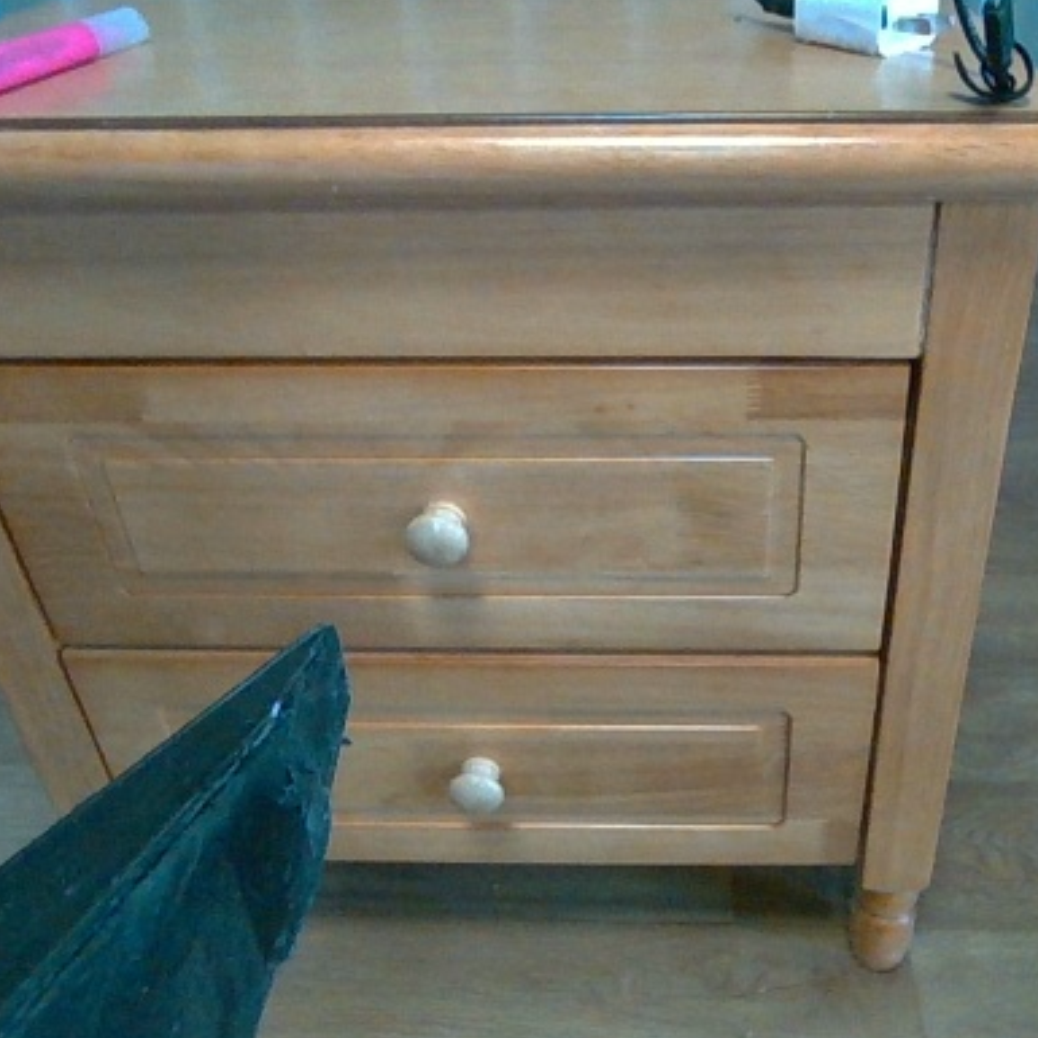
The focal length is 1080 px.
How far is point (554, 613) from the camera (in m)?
0.465
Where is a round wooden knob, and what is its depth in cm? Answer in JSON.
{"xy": [438, 535], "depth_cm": 42.3}
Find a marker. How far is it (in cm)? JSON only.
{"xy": [17, 60], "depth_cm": 39.3}
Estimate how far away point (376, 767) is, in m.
0.520
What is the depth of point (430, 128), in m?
0.350
